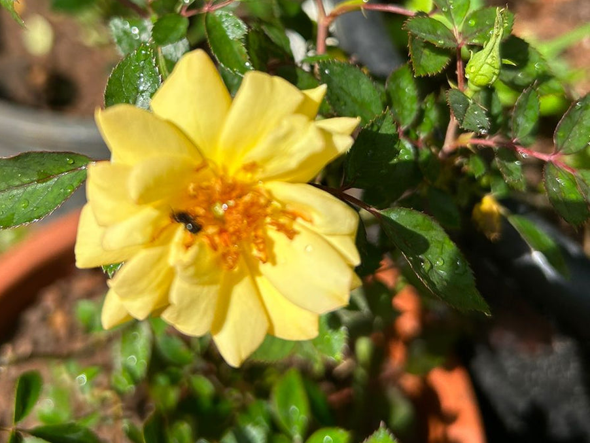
In this image, the depth of the point at <367, 360> is roughly 34.3 centimeters.
The camera's distance to the yellow rose flower at <220, 211> comes out to 22.3 centimeters.
Relative to the camera, the green leaf at <14, 189> sits at a depth of 23.4 centimeters.
Looking at the point at <564, 159> and the point at <204, 95>, the camera sits closer to the point at <204, 95>.
The straight-line distance between the yellow rose flower at <220, 211> and the green leaf at <14, 189> is 4.7 centimeters.
From the lens, the yellow flower center is about 22.1 centimeters away.
The z-distance from the camera to the point at <217, 108> is 21.5 centimeters.
The vector from the point at <217, 108> to the yellow flower center at <232, 217> has a length of 2.4 centimeters.
